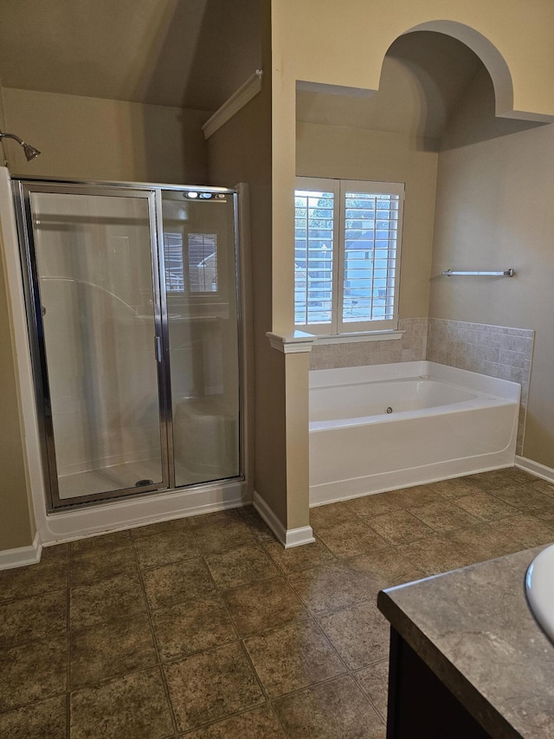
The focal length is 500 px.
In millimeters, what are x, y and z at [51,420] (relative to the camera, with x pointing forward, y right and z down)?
(2582, -1169, 265)

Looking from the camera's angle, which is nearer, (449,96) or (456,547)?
(456,547)

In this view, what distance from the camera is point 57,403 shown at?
294cm

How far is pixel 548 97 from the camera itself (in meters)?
2.86

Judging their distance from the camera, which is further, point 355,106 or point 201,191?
point 355,106

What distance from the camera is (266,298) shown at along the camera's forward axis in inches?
100.0

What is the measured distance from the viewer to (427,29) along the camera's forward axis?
2.57m

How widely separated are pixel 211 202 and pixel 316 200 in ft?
3.65

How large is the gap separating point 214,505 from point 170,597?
80cm

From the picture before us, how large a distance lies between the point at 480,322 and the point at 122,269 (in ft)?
8.34

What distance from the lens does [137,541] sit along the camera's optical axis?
257 centimetres

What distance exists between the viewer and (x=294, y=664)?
1.76 meters

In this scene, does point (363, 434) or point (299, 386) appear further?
point (363, 434)

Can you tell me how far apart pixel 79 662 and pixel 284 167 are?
2.18 meters

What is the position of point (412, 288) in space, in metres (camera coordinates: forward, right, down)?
(4.12, 1.12, -0.67)

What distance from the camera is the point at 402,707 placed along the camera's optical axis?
2.96 feet

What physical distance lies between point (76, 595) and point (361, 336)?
2687 millimetres

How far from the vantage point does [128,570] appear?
2.33 meters

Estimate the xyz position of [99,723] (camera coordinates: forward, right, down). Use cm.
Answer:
(154, -55, 109)

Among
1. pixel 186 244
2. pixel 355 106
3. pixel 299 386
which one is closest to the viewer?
pixel 299 386

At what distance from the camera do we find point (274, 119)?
224 cm

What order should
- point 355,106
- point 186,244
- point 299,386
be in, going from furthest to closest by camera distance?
point 355,106 → point 186,244 → point 299,386

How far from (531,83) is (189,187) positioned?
2.02 metres
